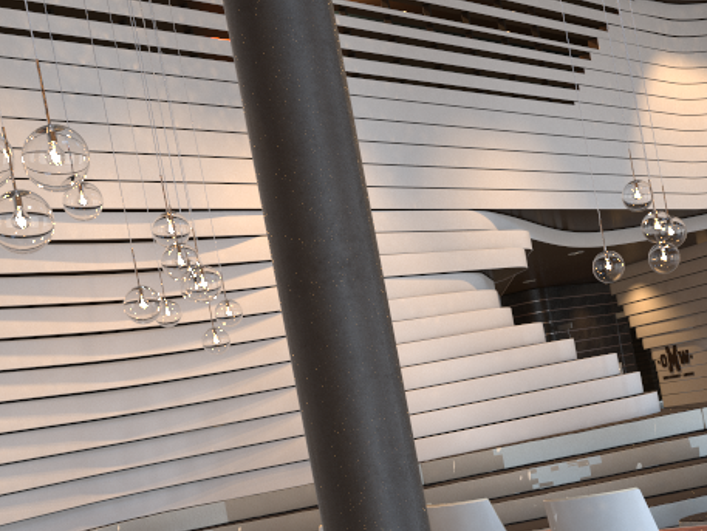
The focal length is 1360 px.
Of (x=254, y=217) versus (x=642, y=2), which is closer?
(x=254, y=217)

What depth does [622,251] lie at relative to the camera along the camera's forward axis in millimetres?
17307

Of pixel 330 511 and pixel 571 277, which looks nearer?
pixel 330 511

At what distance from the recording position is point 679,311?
19191mm

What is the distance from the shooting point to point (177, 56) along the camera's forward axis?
9.47 meters

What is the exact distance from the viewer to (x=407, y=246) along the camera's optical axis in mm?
11052

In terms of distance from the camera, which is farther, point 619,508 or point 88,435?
point 88,435

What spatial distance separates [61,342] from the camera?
862 cm

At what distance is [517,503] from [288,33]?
545 centimetres

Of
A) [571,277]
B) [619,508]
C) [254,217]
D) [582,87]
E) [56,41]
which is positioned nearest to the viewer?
[619,508]

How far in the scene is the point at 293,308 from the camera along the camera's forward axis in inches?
186

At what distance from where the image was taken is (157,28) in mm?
9602

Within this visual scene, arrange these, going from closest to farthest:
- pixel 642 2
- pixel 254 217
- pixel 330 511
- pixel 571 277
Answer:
pixel 330 511
pixel 254 217
pixel 642 2
pixel 571 277

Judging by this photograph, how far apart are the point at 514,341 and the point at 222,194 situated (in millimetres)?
2766

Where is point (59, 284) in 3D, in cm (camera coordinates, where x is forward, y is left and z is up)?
(854, 180, -12)

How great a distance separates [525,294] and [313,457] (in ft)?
55.3

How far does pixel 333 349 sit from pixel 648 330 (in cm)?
1594

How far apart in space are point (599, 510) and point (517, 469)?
3.24 m

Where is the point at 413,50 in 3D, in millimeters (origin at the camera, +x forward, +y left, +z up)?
(11684, -511, 1770)

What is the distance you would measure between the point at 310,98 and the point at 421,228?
21.6ft

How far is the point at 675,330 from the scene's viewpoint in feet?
64.5

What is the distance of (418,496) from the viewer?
184 inches

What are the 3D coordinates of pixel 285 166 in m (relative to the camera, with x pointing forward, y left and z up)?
(4.72, 0.23, 0.33)
